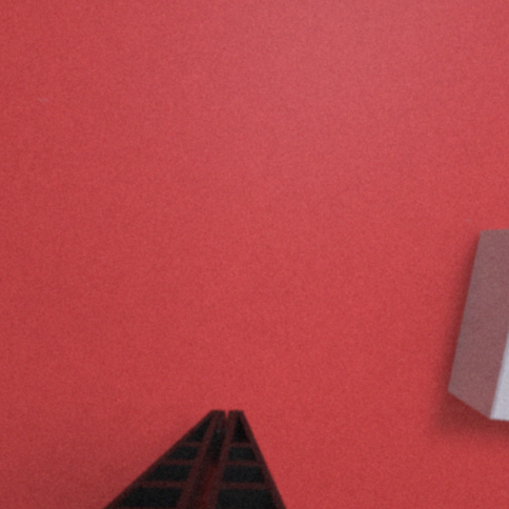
Approach-axis distance from fingertips to the box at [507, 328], please. Round it.

2 centimetres

Estimate the sideways and vertical offset of the box from the gripper's line of sight. Round it.

right: 11 centimetres and up: 3 centimetres

If the end effector travels 3 centimetres straight along where it's pointed, does it stop short of the surface at [477, 222]?

yes

Estimate how much forward motion is left before the fingertips draw level with the surface at [271, 226]. Round it.

4 centimetres

Relative to the gripper, how far over to the left or right is the surface at [188, 168]? Round it.

left: 2 centimetres

